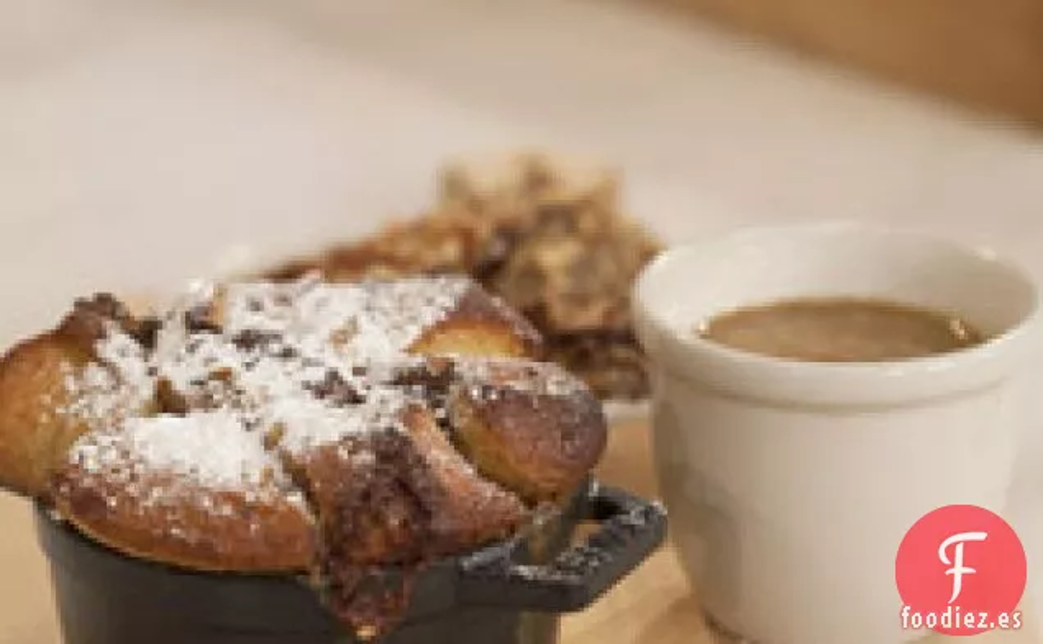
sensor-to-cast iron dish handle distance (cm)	46
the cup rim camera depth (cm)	51
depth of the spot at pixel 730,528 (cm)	53
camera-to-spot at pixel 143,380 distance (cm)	49
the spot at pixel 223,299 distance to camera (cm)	53
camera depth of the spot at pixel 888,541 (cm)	52
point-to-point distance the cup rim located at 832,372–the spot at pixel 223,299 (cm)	13
